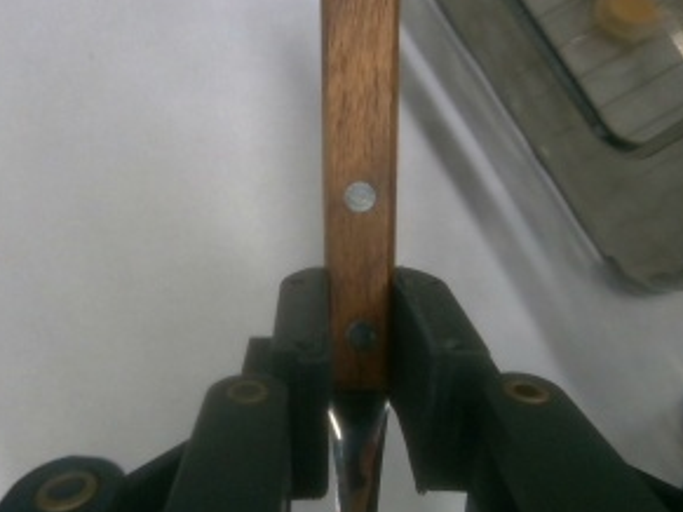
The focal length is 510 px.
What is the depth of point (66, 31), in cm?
15.2
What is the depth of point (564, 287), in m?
0.136
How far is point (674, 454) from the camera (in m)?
0.130
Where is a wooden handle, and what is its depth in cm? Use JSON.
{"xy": [353, 128], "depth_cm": 8.1}
